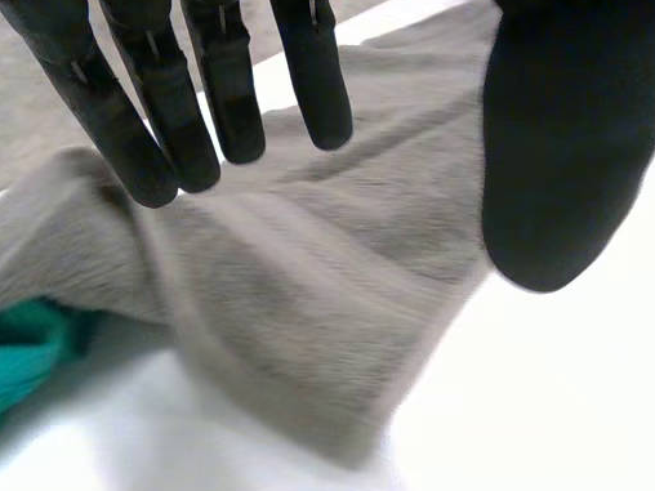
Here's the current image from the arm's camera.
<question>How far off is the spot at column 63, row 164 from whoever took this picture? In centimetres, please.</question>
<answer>Approximately 20.9 centimetres.</answer>
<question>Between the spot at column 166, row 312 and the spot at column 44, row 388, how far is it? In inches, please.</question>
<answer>Approximately 2.5 inches.</answer>
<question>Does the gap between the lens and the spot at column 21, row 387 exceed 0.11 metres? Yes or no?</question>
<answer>Yes.</answer>
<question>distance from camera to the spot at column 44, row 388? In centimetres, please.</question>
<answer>Approximately 21.7 centimetres.</answer>
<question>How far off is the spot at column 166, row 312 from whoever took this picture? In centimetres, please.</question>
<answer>Approximately 22.7 centimetres.</answer>
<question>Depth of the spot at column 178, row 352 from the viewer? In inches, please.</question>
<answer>Approximately 8.8 inches.</answer>
